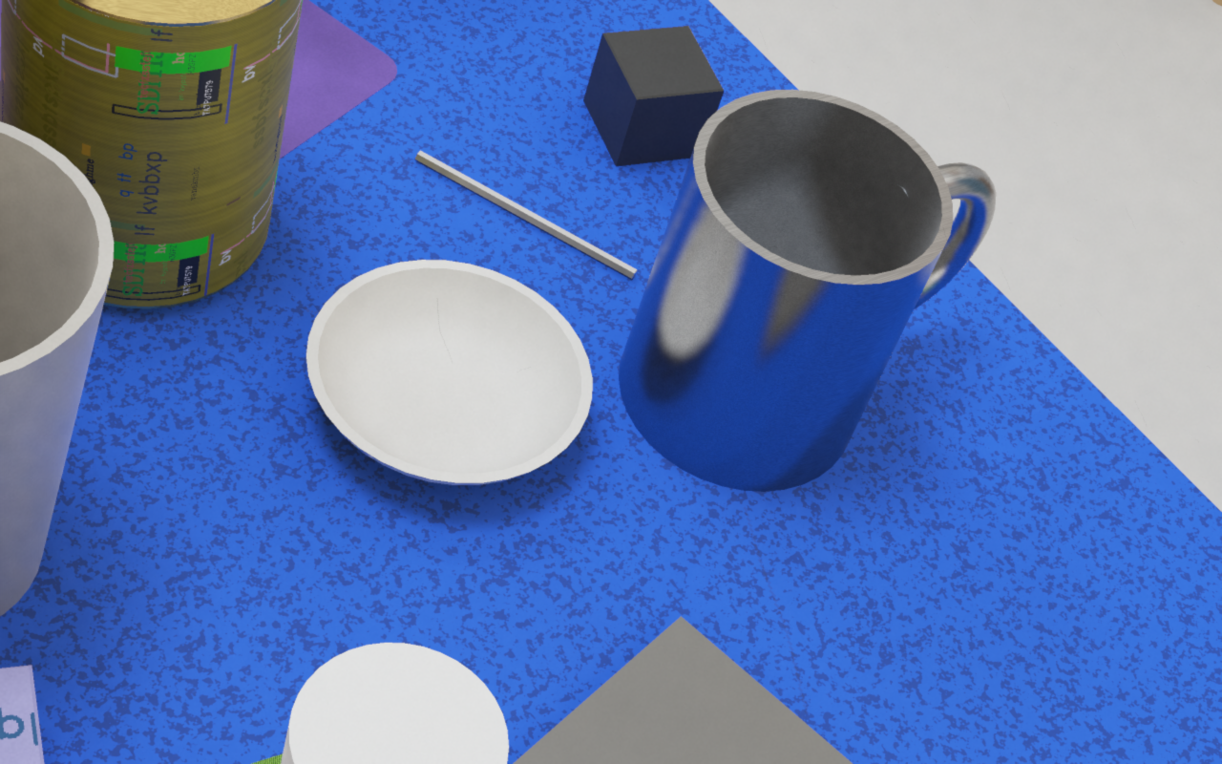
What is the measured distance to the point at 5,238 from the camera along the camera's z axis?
19.52 inches

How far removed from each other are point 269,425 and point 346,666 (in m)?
0.284

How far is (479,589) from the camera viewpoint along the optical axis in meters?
0.561

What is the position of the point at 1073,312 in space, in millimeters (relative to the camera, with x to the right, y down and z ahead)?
(372, -56, 1762)

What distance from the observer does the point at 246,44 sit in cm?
53.1

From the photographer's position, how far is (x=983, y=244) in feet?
5.875

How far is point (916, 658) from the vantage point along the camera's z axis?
0.577 meters

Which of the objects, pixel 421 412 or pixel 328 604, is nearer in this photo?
pixel 328 604

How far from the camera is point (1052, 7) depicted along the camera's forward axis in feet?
6.620

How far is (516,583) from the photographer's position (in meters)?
0.564

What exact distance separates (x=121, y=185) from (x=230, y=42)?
5.3 cm

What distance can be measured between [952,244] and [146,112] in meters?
0.228

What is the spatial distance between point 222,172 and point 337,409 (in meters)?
0.068

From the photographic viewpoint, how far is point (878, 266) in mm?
602

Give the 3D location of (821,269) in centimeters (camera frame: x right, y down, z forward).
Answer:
(6.0, -3.2, 62.1)

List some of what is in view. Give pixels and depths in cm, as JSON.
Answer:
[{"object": "block", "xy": [651, 94], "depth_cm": 65.3}, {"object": "mug", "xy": [773, 329], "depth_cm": 55.2}]

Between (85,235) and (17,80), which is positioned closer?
(85,235)

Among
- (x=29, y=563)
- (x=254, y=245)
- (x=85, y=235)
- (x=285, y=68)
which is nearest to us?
(x=85, y=235)
